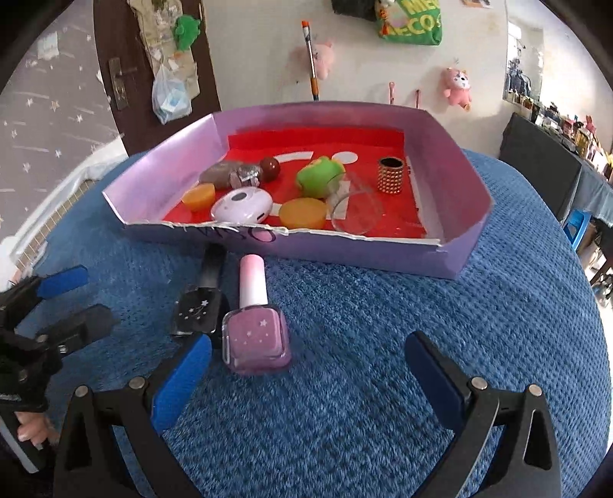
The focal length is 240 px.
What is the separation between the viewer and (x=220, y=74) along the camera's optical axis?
3.372 feet

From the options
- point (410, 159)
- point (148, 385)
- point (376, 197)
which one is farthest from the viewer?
point (410, 159)

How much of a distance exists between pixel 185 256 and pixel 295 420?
0.511 ft

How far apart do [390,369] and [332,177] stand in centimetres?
15.6

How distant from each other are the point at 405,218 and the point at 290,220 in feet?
0.320

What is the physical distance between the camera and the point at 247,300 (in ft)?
0.436

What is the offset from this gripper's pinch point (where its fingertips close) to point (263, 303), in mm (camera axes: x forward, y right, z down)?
(4, -27, -15)

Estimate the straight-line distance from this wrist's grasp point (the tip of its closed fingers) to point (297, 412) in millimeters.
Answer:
47

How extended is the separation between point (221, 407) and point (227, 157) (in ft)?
1.061

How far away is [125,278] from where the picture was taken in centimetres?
17.5

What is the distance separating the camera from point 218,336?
123 mm

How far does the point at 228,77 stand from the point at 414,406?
1.652m

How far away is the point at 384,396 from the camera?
0.342 feet

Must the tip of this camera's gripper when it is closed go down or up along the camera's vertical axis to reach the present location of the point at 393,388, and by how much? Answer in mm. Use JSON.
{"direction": "down", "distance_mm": 28}

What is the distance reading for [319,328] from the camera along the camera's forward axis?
13.4 cm

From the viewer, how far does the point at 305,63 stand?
93.4 centimetres

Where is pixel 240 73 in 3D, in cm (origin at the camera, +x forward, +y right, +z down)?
(101.9, -40.5, -116.3)

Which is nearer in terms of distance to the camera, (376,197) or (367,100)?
(376,197)

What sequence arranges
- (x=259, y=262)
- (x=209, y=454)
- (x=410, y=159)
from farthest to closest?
(x=410, y=159) → (x=259, y=262) → (x=209, y=454)

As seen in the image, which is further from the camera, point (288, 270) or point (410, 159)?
point (410, 159)

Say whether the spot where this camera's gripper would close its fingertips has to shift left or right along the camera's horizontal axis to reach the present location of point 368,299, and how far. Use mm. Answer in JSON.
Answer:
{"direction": "right", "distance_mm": 37}

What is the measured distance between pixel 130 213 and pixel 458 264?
30.5 cm

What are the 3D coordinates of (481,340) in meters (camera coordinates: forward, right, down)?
(0.113, 0.110, 0.047)

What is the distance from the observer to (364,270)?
15.8cm

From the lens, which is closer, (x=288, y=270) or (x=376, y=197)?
(x=288, y=270)

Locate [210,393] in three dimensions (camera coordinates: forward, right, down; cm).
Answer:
(11.2, -5.5, 7.3)

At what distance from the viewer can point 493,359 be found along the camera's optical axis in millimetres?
103
